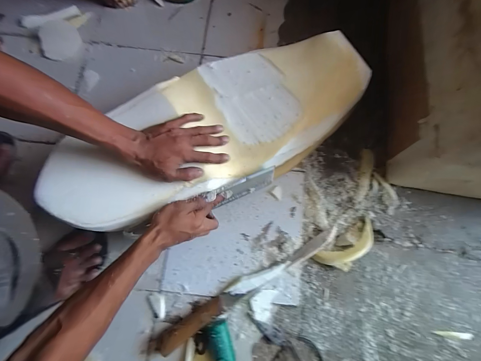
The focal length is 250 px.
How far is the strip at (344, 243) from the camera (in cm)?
55.5
